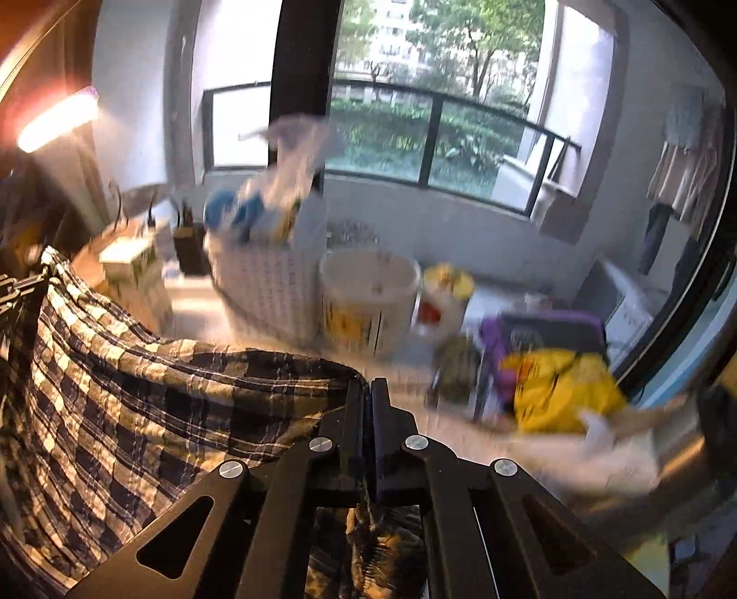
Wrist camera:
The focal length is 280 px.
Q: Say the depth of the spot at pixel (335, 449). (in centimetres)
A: 7.4 centimetres
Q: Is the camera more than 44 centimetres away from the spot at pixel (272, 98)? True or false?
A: false
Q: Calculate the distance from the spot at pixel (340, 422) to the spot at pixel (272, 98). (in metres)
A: 0.327 metres
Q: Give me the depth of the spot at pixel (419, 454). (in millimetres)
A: 71 millimetres
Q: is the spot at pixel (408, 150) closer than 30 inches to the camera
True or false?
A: false
